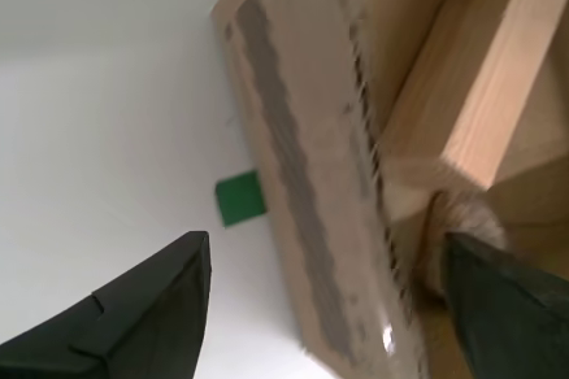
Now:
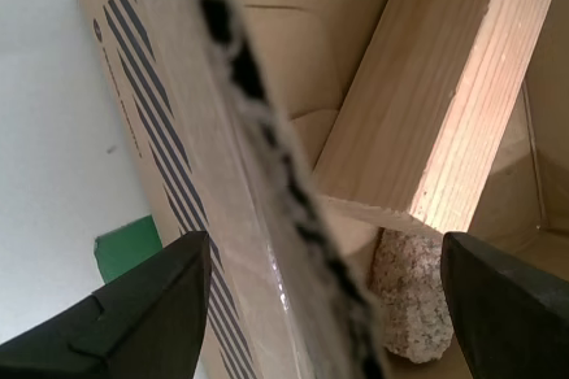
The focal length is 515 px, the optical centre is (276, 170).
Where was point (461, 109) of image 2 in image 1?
[483, 87]
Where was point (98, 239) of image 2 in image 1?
[217, 183]
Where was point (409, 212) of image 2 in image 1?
[443, 157]
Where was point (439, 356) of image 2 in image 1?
hidden
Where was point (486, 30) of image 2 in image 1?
[503, 32]
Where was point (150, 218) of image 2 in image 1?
[254, 171]
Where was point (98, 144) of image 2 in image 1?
[221, 115]
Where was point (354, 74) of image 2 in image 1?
[408, 76]
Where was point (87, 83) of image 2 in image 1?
[216, 73]
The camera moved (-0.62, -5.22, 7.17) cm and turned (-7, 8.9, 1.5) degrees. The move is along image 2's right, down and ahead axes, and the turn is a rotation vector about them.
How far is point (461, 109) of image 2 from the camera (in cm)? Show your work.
In image 1: (483, 87)
Lens distortion: small
Corrected for the turn = (483, 87) rotated by (7, -8.9, -1.5) degrees = (396, 22)
Parallax in y = 22 − 109 = -87 px
Pixels from centre = 22 − 170 = -148 px
Depth = (focal length × move down − pixels from centre × move ahead) ÷ parallax = (515 × (-5.22) − (-148) × 7.17) ÷ (-87) = (-2688.3 − (-1061.16)) ÷ (-87) = -1627.14 ÷ (-87) = 18.7 cm
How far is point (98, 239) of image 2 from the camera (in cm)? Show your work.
In image 1: (217, 183)
Lens distortion: small
Corrected for the turn = (217, 183) rotated by (7, -8.9, -1.5) degrees = (133, 122)
Parallax in y = 122 − 239 = -117 px
Pixels from centre = 122 − 170 = -48 px
Depth = (focal length × move down − pixels from centre × move ahead) ÷ parallax = (515 × (-5.22) − (-48) × 7.17) ÷ (-117) = (-2688.3 − (-344.16)) ÷ (-117) = -2344.14 ÷ (-117) = 20.0 cm
